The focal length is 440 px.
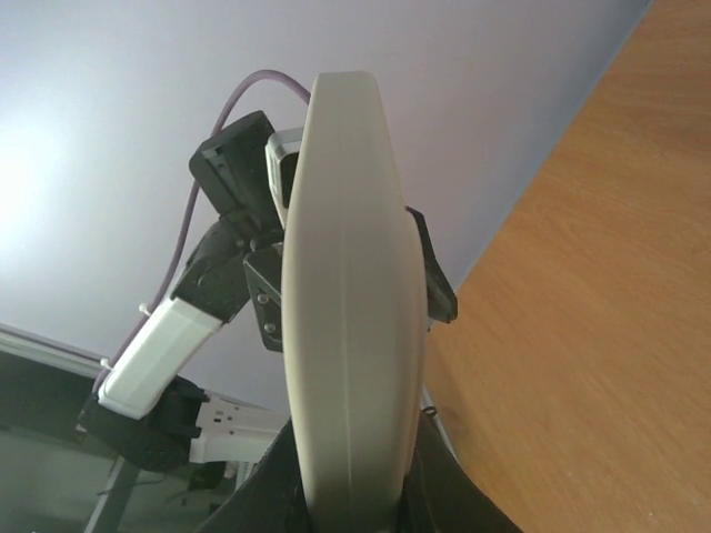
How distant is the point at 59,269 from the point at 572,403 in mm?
787

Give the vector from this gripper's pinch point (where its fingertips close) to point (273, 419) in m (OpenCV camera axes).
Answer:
(-0.098, 0.159, 0.445)

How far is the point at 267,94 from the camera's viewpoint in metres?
0.656

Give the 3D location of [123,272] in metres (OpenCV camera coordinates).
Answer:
(-0.392, 0.016, 0.744)

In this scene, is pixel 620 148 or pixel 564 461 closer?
pixel 564 461

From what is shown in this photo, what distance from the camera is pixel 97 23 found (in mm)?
590

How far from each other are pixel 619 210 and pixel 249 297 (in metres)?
0.443

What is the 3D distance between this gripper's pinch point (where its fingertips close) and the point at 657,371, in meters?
0.426

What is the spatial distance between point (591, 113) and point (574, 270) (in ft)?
0.843

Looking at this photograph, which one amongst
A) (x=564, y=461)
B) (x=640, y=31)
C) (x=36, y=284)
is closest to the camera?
(x=564, y=461)

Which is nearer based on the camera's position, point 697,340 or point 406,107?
point 697,340

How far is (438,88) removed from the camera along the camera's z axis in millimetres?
690

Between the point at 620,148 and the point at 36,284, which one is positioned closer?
the point at 620,148

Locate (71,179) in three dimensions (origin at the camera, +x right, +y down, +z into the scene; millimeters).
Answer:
(-434, -130, 669)

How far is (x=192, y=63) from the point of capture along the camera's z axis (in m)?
0.626

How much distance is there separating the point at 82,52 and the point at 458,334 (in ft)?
2.277

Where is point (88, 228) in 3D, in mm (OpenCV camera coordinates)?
(-429, -57, 704)

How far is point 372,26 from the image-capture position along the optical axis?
640 millimetres

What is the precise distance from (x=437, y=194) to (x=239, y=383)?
539mm

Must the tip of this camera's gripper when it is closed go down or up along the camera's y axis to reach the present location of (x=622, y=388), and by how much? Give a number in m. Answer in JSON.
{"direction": "down", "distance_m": 0.090}

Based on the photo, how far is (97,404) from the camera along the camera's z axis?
0.452m

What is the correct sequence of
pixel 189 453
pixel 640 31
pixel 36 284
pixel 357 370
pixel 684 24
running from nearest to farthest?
pixel 357 370 → pixel 189 453 → pixel 684 24 → pixel 640 31 → pixel 36 284

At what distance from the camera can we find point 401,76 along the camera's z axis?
0.675 m

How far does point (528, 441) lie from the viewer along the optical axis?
50.4 cm

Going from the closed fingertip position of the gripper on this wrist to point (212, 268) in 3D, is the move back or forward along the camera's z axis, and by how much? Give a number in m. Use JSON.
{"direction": "forward", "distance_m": 0.264}

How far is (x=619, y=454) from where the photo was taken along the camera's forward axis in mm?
405

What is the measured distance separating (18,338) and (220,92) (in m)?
0.556
